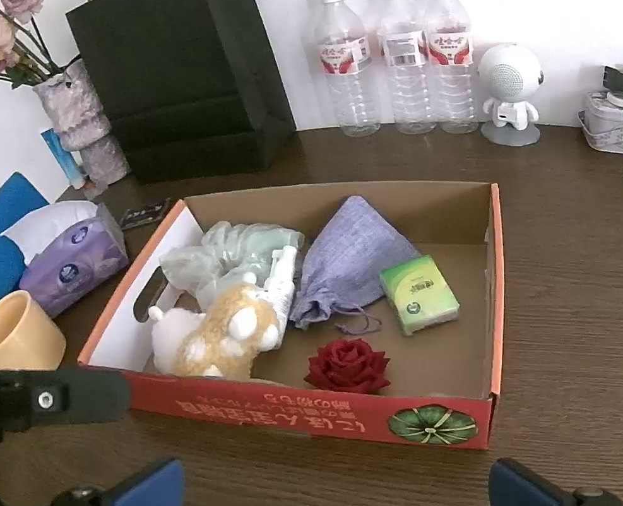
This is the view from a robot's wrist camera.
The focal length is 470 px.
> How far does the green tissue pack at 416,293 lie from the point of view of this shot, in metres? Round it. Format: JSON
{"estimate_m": 0.39}
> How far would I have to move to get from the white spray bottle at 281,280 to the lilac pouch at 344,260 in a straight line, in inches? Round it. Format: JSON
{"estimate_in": 2}
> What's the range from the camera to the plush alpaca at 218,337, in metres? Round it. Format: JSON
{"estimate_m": 0.35}
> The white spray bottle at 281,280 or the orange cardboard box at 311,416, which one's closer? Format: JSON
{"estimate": "orange cardboard box"}
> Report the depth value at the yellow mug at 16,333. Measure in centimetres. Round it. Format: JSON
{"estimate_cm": 42}
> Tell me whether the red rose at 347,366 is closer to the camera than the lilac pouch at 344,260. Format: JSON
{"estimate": true}
